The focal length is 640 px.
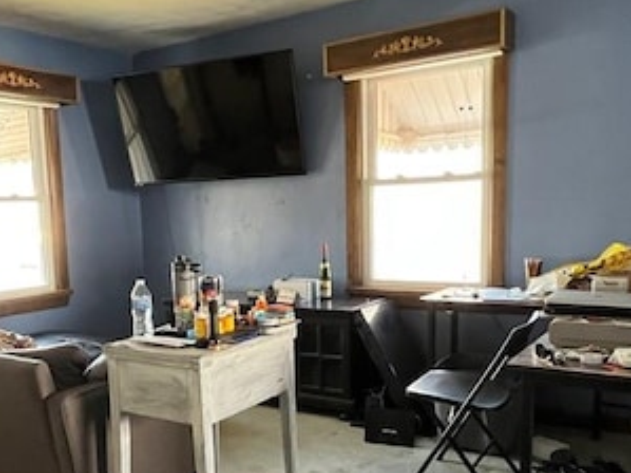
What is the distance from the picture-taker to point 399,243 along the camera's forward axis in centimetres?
431

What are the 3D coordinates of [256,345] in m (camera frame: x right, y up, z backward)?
(-0.22, -0.39, -2.21)

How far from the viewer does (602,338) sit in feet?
7.19

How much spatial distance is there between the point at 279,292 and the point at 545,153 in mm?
1680

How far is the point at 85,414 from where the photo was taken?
218 centimetres

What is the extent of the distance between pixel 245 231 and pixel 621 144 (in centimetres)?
249

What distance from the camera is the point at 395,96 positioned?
430cm

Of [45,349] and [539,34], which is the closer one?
[45,349]

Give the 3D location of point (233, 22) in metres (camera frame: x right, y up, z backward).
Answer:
(-0.61, 1.48, -4.63)

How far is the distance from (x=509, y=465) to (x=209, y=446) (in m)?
1.62

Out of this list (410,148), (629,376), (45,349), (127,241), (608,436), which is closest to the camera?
(629,376)

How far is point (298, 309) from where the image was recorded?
3949 millimetres

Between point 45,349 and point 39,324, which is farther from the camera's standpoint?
point 39,324

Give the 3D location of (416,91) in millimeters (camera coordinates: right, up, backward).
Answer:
(609, 886, -4223)

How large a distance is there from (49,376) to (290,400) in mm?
910

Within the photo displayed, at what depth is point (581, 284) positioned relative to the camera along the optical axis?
3.07 m

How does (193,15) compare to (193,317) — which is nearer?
(193,317)

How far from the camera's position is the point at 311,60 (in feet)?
14.6

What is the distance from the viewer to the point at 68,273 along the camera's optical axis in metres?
4.71

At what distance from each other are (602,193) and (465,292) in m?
0.87

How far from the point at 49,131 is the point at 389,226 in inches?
100

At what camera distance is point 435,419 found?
3.49 meters

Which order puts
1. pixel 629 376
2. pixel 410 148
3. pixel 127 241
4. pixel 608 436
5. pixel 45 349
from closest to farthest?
1. pixel 629 376
2. pixel 45 349
3. pixel 608 436
4. pixel 410 148
5. pixel 127 241
